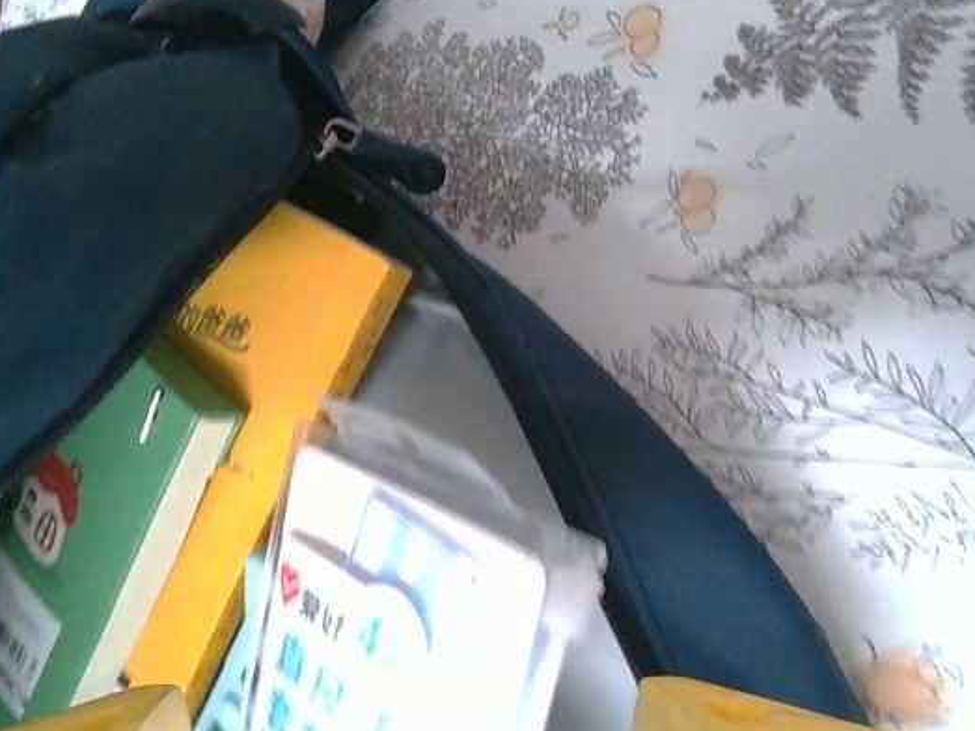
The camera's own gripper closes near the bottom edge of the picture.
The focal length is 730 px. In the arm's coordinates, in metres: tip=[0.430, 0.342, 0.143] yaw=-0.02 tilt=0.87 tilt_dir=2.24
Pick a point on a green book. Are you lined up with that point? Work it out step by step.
Green book: pixel (92, 526)
Where the gripper would land if it went straight down: (557, 677)
Error right in the picture ≈ -0.151 m
Error up in the picture ≈ 0.035 m
Picture right, in the arm's axes = (cos(yaw), sin(yaw)) = (cos(-0.02), sin(-0.02)) = (1.000, -0.020)
Picture up, in the arm's axes = (-sin(yaw), cos(yaw)) = (0.020, 1.000)
Move = error right · picture right + error up · picture up = -0.151 · (1.000, -0.020) + 0.035 · (0.020, 1.000) = (-0.150, 0.038) m
Goal = tip + move = (0.430, 0.342) + (-0.150, 0.038) = (0.280, 0.380) m
Distance to move = √((-0.150)² + 0.038²) = 0.155 m
Lined up (within 0.02 m)? 0.155 ≥ 0.02, so no
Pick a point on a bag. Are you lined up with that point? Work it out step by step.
Bag: pixel (21, 194)
Where the gripper would land if it went straight down: (557, 677)
Error right in the picture ≈ -0.061 m
Error up in the picture ≈ 0.083 m
Picture right, in the arm's axes = (cos(yaw), sin(yaw)) = (cos(-0.02), sin(-0.02)) = (1.000, -0.020)
Picture up, in the arm's axes = (-sin(yaw), cos(yaw)) = (0.020, 1.000)
Move = error right · picture right + error up · picture up = -0.061 · (1.000, -0.020) + 0.083 · (0.020, 1.000) = (-0.059, 0.084) m
Goal = tip + move = (0.430, 0.342) + (-0.059, 0.084) = (0.371, 0.426) m
Distance to move = √((-0.059)² + 0.084²) = 0.103 m
Lined up (within 0.02 m)? 0.103 ≥ 0.02, so no
